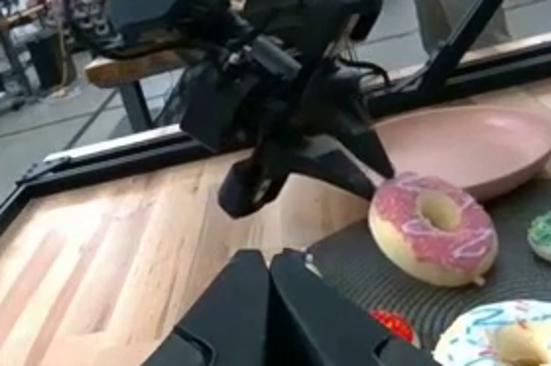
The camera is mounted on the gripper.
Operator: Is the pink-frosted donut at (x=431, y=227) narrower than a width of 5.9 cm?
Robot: no
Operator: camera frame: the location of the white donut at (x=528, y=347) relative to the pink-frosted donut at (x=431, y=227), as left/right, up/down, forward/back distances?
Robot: right 1.3 cm, down 4.9 cm and back 9.9 cm
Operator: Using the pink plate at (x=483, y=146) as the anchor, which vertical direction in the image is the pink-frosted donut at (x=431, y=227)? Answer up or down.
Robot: down
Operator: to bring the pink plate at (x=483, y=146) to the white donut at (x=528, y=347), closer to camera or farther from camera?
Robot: closer
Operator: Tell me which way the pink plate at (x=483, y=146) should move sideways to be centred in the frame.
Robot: left
